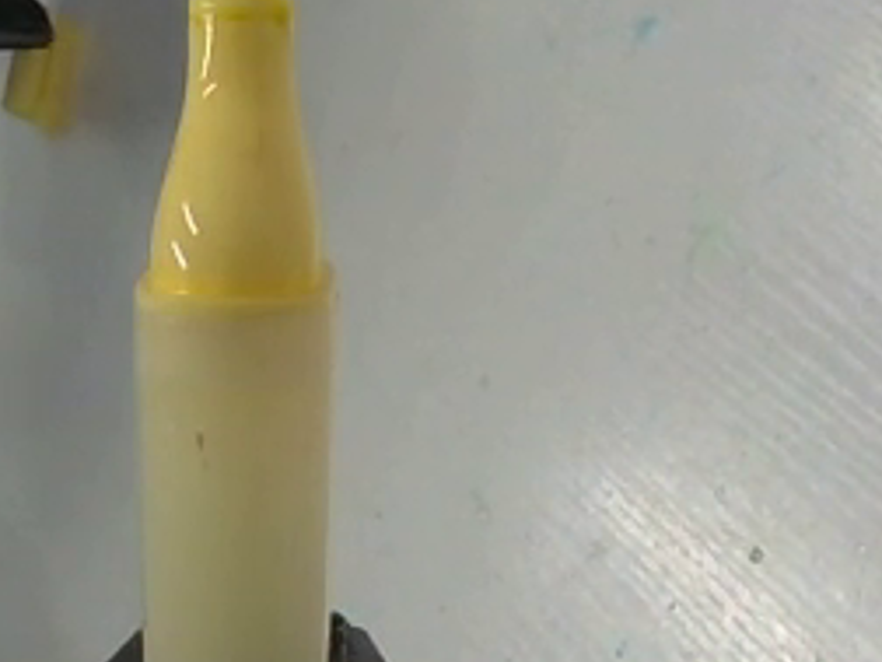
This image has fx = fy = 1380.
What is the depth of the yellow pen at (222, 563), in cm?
10.1
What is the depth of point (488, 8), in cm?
36.4
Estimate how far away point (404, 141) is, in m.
0.381
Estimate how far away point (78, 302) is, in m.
0.490
